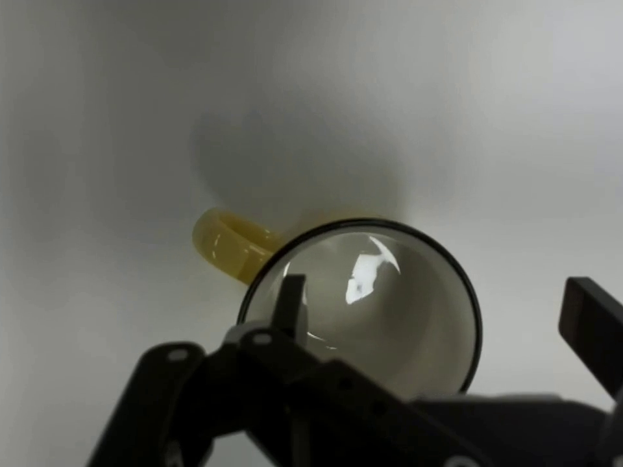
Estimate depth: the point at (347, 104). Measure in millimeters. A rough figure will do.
~241 millimeters
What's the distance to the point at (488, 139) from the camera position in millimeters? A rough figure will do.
~246 millimeters
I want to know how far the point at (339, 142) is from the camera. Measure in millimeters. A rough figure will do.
~245 millimeters
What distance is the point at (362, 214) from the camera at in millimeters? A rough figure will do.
~253 millimeters
